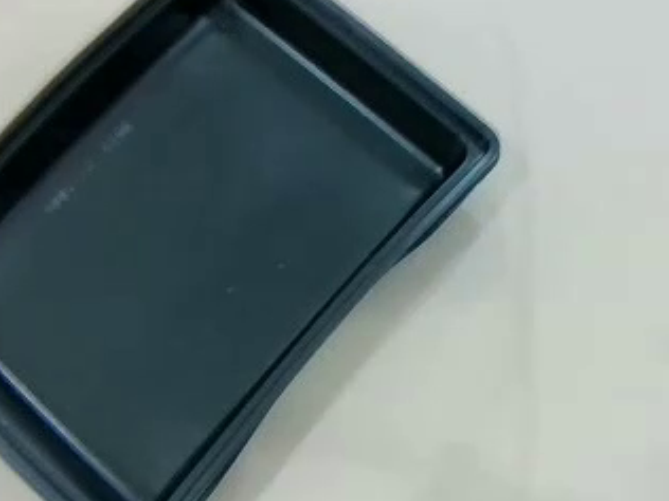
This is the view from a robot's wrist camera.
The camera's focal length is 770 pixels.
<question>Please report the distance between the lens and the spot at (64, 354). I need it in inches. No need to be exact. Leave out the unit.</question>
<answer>10</answer>
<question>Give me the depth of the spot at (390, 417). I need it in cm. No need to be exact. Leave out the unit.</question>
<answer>26</answer>
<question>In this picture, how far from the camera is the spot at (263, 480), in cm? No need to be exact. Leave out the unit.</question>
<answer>25</answer>
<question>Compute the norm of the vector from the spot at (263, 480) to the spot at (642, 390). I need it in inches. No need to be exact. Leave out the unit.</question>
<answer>6</answer>
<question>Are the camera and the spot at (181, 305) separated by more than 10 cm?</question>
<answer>Yes</answer>
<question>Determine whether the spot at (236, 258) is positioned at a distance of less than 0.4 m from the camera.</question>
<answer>Yes</answer>
